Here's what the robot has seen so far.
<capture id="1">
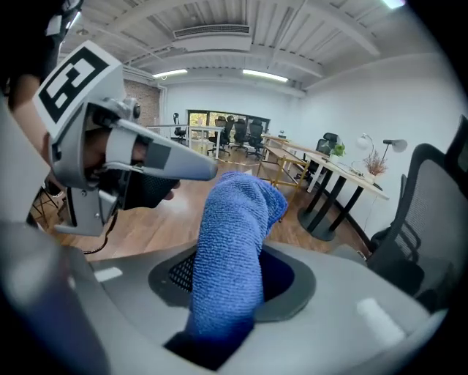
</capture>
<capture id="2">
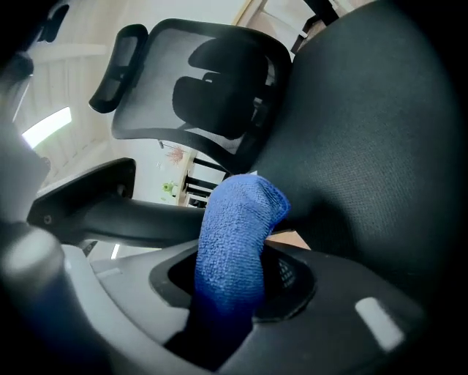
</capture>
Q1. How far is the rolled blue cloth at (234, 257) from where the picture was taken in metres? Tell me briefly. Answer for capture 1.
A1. I'd estimate 0.055 m.

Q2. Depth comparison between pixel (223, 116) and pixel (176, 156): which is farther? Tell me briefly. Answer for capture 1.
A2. Pixel (223, 116) is the farther one.

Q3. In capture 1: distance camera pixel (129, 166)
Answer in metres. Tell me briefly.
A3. It's roughly 0.072 m from the lens.

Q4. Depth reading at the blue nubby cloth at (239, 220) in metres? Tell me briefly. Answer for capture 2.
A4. Roughly 0.071 m from the viewpoint.

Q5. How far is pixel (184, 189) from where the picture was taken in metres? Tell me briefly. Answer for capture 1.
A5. About 1.469 m.

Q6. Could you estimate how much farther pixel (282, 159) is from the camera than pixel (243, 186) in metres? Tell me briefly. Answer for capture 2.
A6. Close to 0.121 m.

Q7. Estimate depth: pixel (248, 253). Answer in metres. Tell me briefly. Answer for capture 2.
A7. The depth is 0.061 m.

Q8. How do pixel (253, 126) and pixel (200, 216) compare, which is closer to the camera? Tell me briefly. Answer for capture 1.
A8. Going with pixel (200, 216).

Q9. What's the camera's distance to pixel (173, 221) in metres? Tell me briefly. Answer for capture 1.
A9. It's about 0.982 m away.

